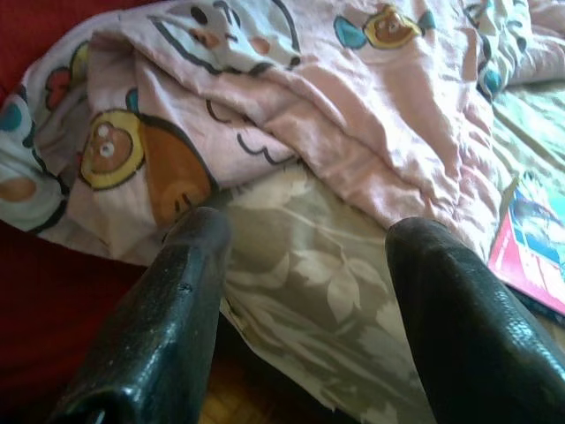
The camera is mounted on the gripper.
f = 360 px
Give the depth of the spot at (363, 124) relative to the camera. (Unit: centimetres) Answer in JSON. Answer: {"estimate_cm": 33.4}
Give the depth of the spot at (312, 58) relative to the camera. (Unit: centimetres) Answer in JSON. Answer: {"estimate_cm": 37.4}
Give the depth of the spot at (420, 249) relative to the camera. (Unit: centimetres) Answer in JSON. Answer: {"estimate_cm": 8.1}
Give the depth of the spot at (84, 17) relative to the camera. (Unit: centimetres) Answer in JSON. Answer: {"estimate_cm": 37.1}
Give the depth of the spot at (242, 299) relative to the camera. (Unit: centimetres) Answer in JSON. Answer: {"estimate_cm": 38.0}
